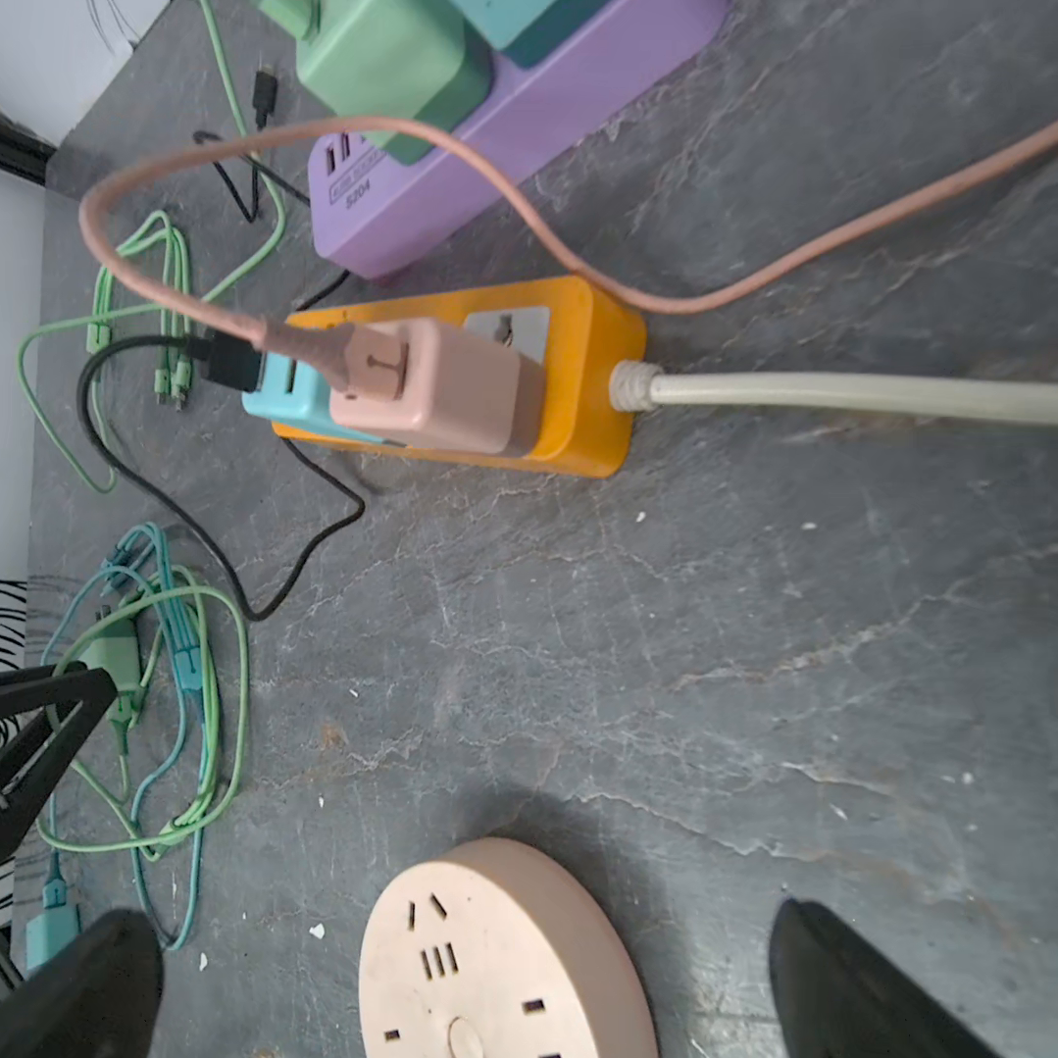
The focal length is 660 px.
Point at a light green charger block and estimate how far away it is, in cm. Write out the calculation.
Location: (395, 57)
Edges: (308, 35), (491, 61)
Size in pixels = sqrt((491 - 308)^2 + (61 - 35)^2) = 185 px
Real size ≈ 5.3 cm
Depth = focal length * real size / size in pixels = 660 * 5.3 / 185 = 18.9 cm
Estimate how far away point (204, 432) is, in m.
0.394
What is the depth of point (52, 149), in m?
0.678
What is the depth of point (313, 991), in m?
0.299
